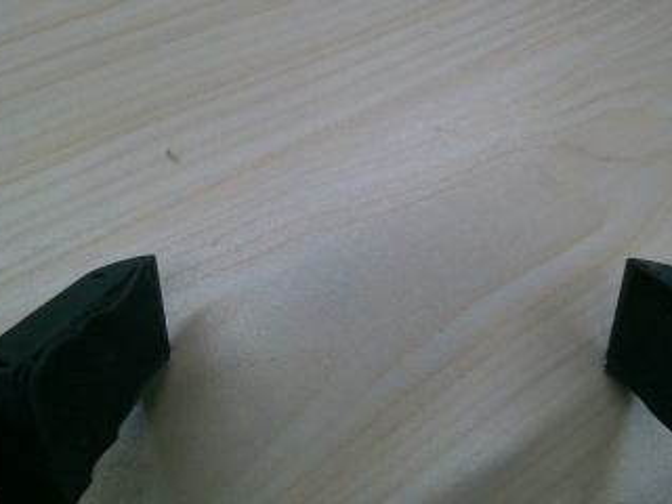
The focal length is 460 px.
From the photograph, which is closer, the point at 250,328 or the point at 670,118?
the point at 250,328

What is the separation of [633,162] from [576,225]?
0.027m

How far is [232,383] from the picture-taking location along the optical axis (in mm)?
94

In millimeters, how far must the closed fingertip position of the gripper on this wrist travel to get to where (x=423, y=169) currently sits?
31

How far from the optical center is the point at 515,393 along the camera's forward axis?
91 mm

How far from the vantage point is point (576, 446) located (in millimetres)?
87

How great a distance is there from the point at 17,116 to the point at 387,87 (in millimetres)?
103

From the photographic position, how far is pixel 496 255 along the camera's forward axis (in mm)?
105

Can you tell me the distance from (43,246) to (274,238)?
0.181 ft

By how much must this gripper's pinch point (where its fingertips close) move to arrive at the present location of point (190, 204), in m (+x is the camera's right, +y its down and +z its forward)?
(-0.048, -0.019, 0.000)

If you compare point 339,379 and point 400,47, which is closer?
point 339,379

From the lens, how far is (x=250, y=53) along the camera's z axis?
13.6 centimetres

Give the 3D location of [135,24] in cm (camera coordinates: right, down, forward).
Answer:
(-6.3, -7.2, 14.4)

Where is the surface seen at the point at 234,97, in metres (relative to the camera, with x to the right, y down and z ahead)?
(-0.029, -0.044, 0.129)

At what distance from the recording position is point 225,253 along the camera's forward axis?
4.22 inches

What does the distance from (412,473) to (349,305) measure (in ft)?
0.117

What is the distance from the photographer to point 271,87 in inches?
5.12

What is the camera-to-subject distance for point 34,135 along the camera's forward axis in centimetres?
12.5

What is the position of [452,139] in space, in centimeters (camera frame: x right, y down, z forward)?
(3.1, -3.0, 12.0)

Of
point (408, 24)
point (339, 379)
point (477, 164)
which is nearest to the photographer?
point (339, 379)

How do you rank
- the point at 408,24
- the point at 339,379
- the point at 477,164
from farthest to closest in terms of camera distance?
the point at 408,24 > the point at 477,164 > the point at 339,379

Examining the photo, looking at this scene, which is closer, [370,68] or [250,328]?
[250,328]

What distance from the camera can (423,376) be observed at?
0.093 m

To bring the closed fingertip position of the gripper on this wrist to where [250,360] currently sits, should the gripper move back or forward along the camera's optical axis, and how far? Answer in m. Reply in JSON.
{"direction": "back", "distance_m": 0.017}

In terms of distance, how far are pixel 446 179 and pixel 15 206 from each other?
0.108 m

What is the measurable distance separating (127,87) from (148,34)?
0.022m

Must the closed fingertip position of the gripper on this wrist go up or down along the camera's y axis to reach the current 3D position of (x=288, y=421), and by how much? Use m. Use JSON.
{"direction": "down", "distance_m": 0.026}
